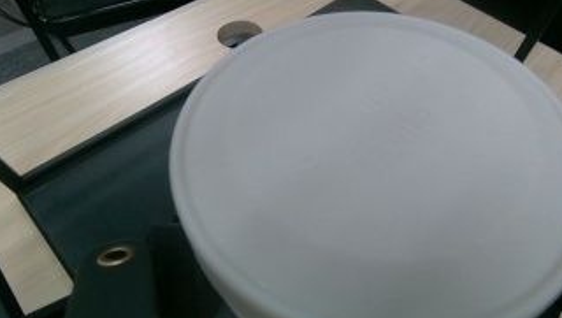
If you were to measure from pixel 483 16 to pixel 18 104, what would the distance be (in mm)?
506

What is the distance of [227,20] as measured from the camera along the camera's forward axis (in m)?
0.422

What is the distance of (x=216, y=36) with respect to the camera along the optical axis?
406 mm

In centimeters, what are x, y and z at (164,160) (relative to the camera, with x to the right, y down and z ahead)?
(-9.4, 0.1, 31.8)

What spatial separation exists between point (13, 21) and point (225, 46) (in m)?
1.242

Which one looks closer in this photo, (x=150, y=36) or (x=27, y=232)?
(x=27, y=232)

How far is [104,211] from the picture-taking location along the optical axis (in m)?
0.292

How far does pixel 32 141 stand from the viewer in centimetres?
33.3

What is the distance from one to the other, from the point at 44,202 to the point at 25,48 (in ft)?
4.131

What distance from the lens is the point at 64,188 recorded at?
30.4cm

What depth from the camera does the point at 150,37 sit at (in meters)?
0.408

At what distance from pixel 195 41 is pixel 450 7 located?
1.006 feet

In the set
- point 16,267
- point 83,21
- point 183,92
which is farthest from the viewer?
point 83,21

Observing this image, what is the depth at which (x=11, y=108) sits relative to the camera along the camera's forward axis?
14.03 inches

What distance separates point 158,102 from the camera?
0.349 metres

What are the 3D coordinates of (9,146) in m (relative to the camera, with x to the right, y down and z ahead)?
(-0.223, -0.010, 0.330)

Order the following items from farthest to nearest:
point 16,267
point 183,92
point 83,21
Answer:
point 83,21, point 183,92, point 16,267

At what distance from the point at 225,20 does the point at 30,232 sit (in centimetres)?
27.3

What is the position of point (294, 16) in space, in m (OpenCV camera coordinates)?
(0.015, -0.160, 0.425)

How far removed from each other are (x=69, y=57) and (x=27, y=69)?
1.044m

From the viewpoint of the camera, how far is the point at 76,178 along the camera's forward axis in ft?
1.015

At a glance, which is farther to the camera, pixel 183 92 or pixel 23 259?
pixel 183 92
